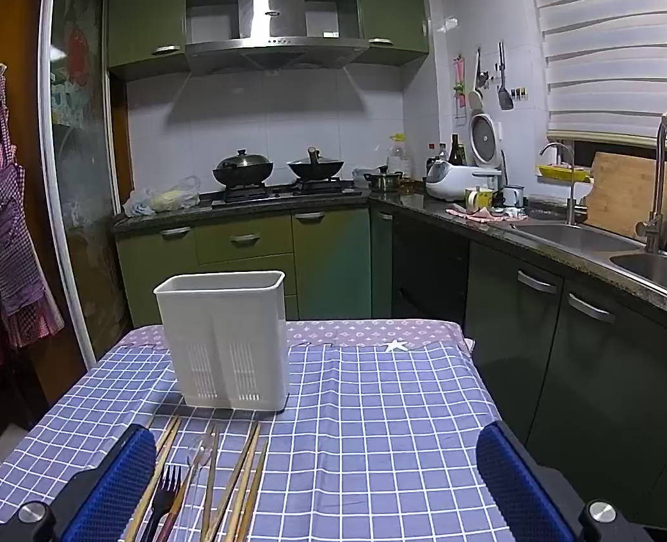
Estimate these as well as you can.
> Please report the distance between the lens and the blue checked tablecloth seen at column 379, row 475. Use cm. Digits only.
34.2
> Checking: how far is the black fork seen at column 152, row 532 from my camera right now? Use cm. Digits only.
26.3
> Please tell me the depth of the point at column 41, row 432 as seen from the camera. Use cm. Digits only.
38.2
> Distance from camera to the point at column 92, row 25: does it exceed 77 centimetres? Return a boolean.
True
